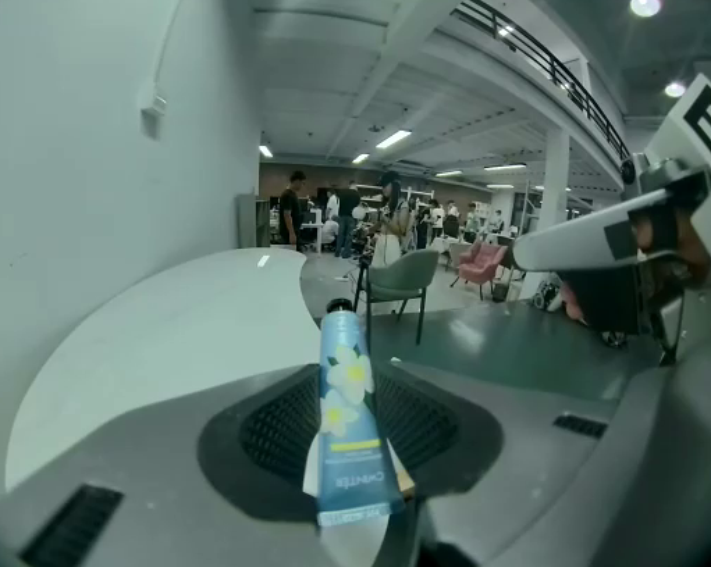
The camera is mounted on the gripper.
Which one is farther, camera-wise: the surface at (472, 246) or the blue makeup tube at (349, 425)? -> I'd go with the surface at (472, 246).
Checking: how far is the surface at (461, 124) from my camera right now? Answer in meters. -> 2.918 m, roughly.
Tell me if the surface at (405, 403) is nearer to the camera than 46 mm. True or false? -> False
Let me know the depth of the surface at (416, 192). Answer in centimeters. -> Somewhere near 467.8 cm.
